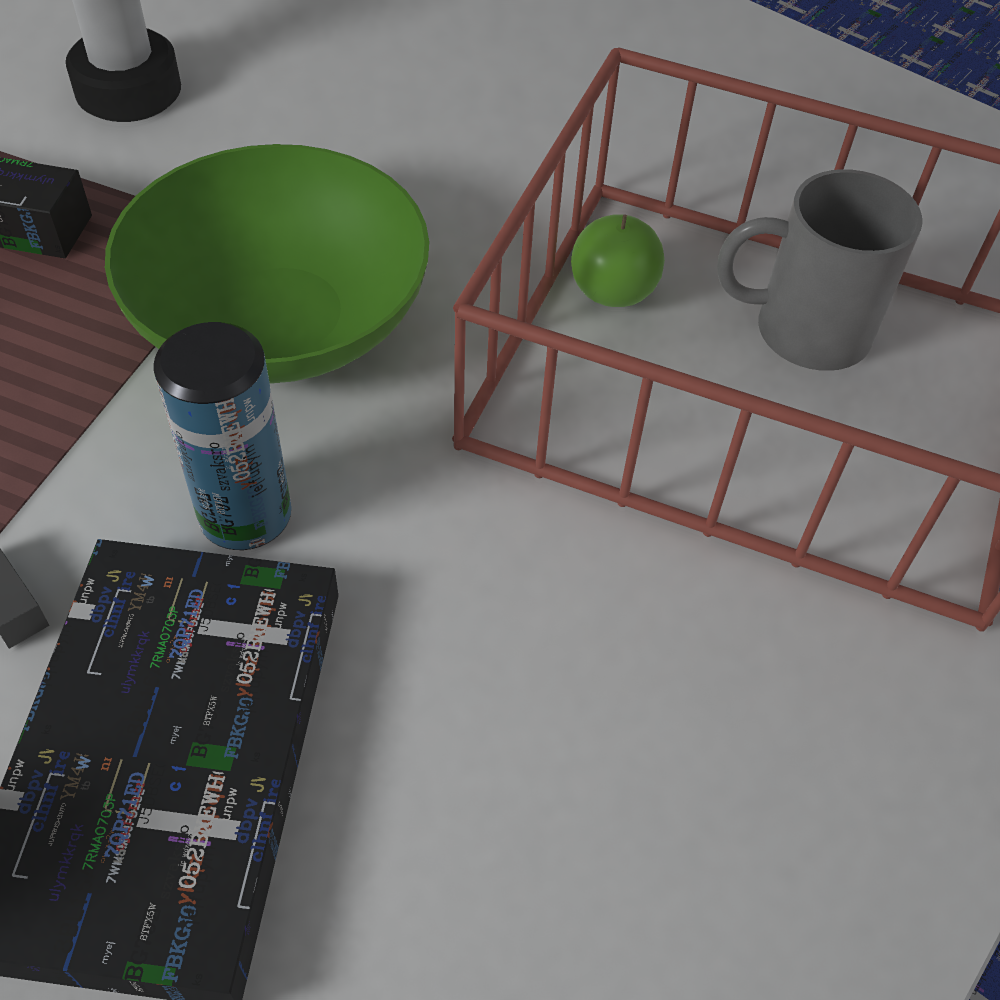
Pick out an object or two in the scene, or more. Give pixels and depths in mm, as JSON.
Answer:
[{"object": "bowl", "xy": [272, 254], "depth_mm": 795}]

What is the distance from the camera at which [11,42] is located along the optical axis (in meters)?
0.939

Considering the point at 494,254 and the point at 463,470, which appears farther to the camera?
the point at 463,470

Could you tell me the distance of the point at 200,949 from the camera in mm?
508

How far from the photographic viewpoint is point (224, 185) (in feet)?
2.571

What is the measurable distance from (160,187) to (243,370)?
0.254 m

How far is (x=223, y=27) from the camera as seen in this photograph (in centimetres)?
96.2

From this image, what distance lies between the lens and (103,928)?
0.511 m

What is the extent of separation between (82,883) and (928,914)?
1.280 ft

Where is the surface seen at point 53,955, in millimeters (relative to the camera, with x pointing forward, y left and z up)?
(504, 191, -195)

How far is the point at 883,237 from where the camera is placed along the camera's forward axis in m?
0.745

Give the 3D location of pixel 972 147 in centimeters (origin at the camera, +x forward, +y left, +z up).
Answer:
(71.4, -28.6, 21.4)

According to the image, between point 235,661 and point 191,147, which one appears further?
point 191,147

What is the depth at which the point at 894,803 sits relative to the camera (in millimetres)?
590

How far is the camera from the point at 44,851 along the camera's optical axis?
53.0 cm

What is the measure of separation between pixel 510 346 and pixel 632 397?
0.276 ft

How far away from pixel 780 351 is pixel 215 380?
0.380 m

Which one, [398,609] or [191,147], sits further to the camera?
[191,147]
